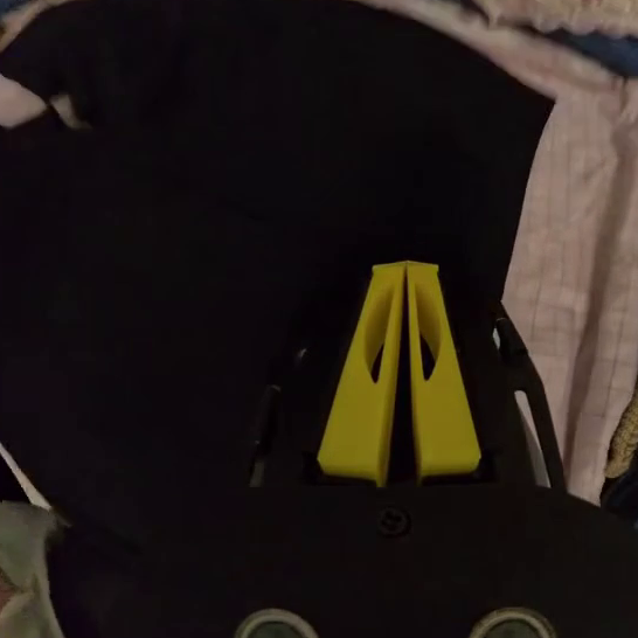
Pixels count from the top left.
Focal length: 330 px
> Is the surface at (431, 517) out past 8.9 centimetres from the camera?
No.
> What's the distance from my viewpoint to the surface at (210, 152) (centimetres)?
Somewhere near 22.9 centimetres.
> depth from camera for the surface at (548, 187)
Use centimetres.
Approximately 20.8 centimetres.
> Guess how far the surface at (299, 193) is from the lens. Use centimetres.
The surface at (299, 193) sits about 21.6 centimetres away.
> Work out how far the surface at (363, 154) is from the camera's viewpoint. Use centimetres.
About 21.7 centimetres from the camera.
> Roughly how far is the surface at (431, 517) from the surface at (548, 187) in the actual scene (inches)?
I get 10.7 inches.
